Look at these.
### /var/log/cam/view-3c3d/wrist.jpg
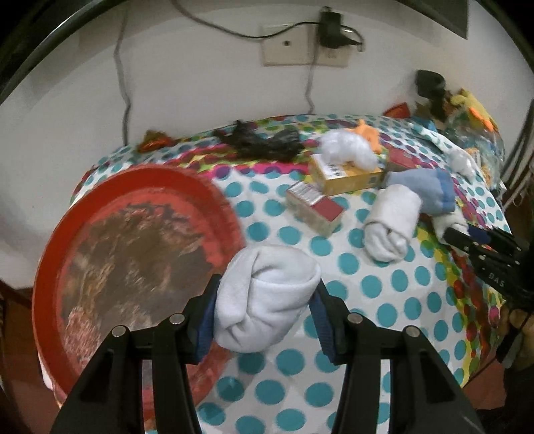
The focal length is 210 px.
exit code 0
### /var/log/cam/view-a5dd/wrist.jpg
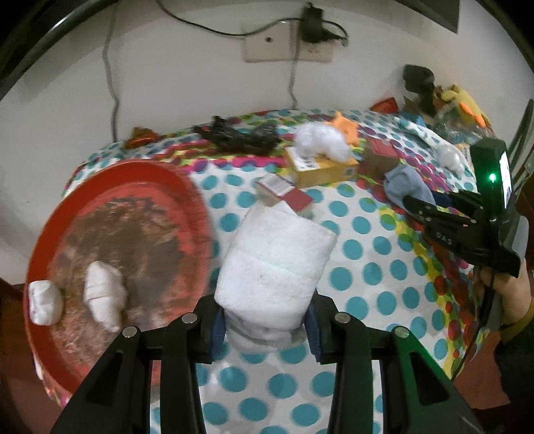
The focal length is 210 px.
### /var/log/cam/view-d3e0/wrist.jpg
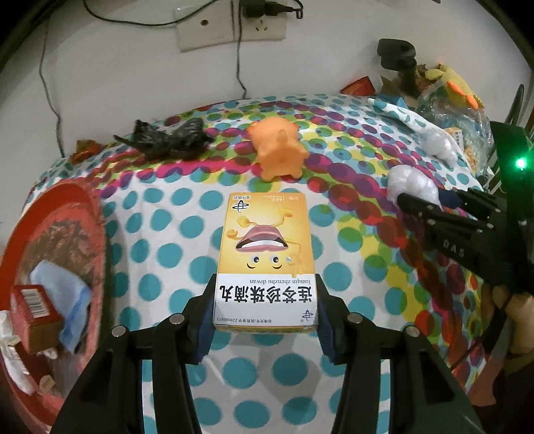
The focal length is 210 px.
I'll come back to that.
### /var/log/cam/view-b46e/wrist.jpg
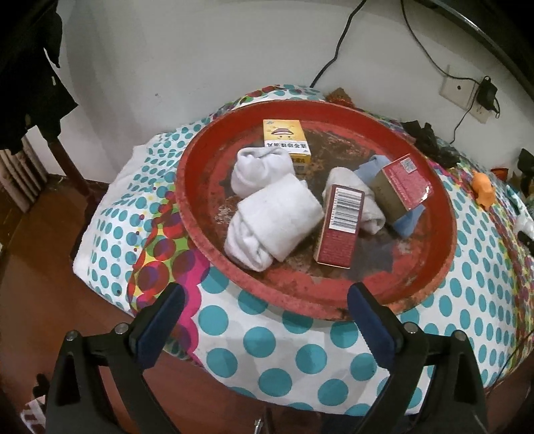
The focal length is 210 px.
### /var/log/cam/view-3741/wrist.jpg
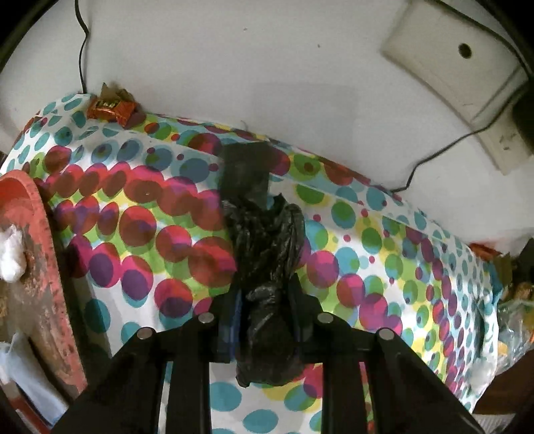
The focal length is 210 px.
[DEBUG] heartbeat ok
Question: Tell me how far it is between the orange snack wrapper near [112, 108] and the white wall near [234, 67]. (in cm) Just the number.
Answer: 13.5

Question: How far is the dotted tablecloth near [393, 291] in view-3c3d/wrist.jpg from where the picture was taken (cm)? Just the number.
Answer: 17.2

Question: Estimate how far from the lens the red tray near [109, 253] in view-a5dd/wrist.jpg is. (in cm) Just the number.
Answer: 20.3

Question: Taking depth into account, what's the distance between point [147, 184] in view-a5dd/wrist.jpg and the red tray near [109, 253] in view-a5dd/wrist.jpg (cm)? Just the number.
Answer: 11.7

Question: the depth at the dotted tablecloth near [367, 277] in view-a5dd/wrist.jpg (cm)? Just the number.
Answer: 18.4

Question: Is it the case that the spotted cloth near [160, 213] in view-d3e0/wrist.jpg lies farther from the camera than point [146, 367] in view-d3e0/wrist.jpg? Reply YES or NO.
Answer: YES

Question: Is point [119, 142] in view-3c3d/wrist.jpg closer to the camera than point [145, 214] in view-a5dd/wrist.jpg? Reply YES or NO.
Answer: NO

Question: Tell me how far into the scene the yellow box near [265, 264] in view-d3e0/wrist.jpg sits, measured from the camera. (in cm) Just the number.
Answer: 11.0

